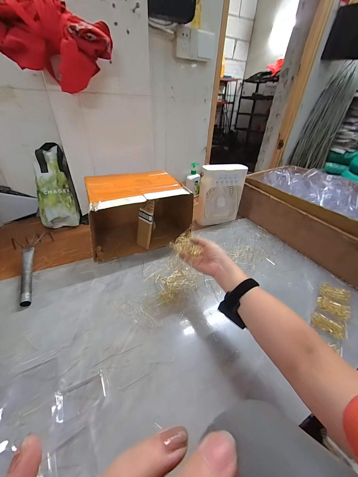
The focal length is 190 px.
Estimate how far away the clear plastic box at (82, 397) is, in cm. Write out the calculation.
Endpoints: (51, 412), (106, 386)
True size ~ 11.0 cm
Size in pixels = sqrt((106 - 51)**2 + (412 - 386)**2) = 61 px
Distance = focal length * true size / size in pixels = 190 * 11.0 / 61 = 34.3 cm
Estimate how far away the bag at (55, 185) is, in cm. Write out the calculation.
Endpoints: (45, 143), (63, 227)
True size ~ 34.0 cm
Size in pixels = sqrt((63 - 45)**2 + (227 - 143)**2) = 86 px
Distance = focal length * true size / size in pixels = 190 * 34.0 / 86 = 75.1 cm
